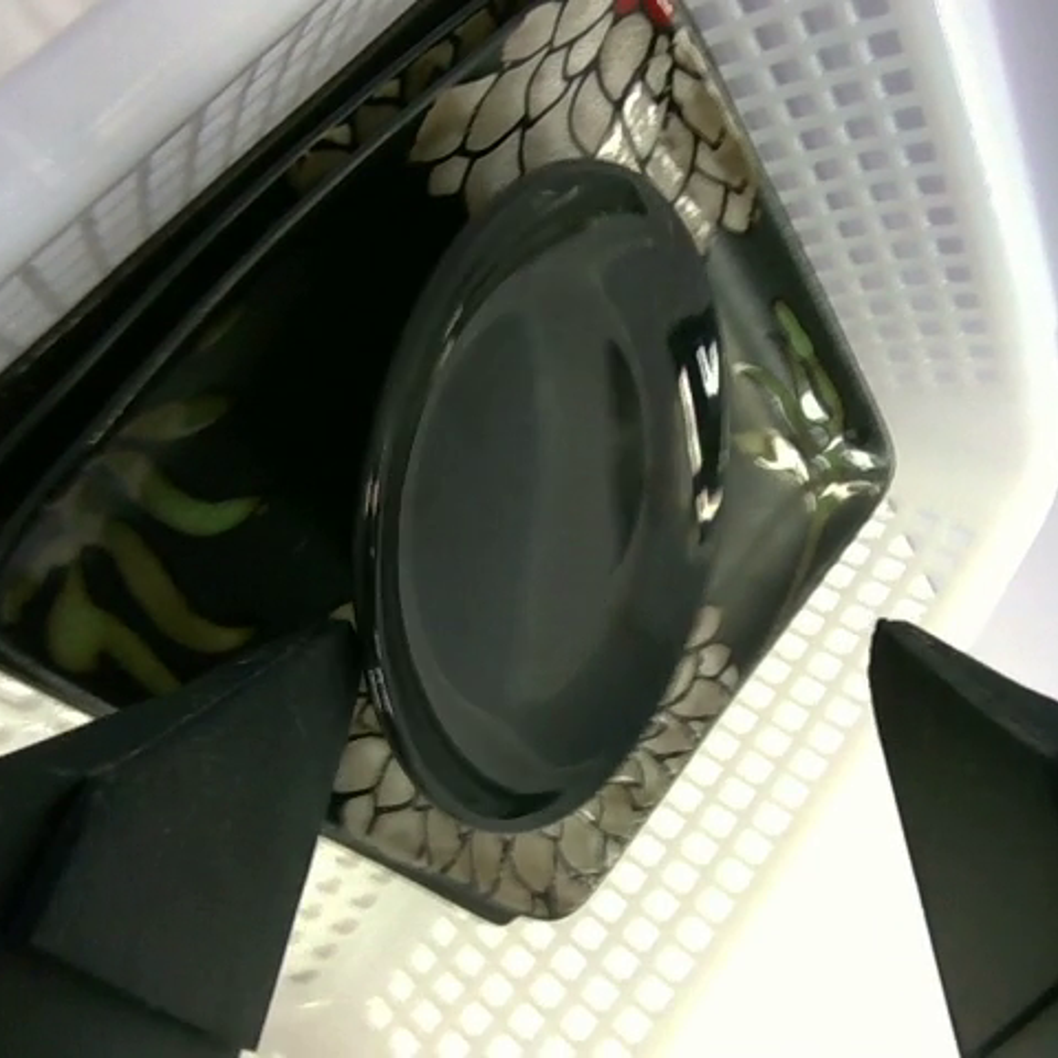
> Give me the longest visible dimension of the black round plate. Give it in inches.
Approximately 6.0in.
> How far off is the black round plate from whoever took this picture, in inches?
About 7.8in from the camera.
